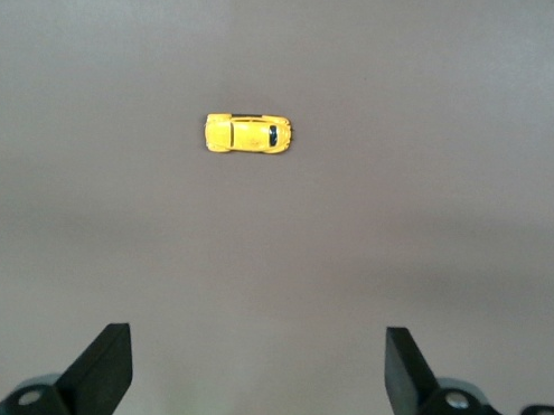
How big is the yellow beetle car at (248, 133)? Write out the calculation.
True size ~ 10.5 cm
Edge pixels: (205, 132), (290, 135)
Size in the image = sqrt((290 - 205)**2 + (135 - 132)**2) = 85 px
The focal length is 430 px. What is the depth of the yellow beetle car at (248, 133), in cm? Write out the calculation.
Depth = focal length * true size / size in the image = 430 * 10.5 / 85 = 53.1 cm
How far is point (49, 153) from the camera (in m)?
0.569
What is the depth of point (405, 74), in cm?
53.0
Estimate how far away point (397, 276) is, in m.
0.585
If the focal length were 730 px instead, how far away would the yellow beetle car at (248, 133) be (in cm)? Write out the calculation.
Depth = focal length * true size / size in the image = 730 * 10.5 / 85 = 90.2 cm
